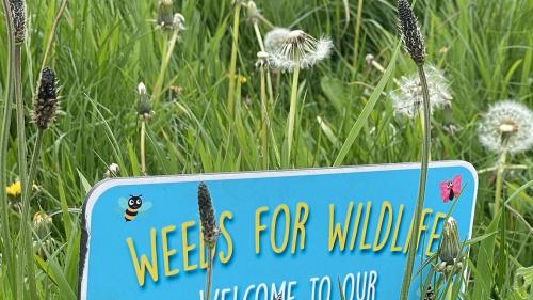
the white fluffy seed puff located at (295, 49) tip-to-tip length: 5.1cm.
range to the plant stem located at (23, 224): 93.8cm.
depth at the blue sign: 104.7cm.
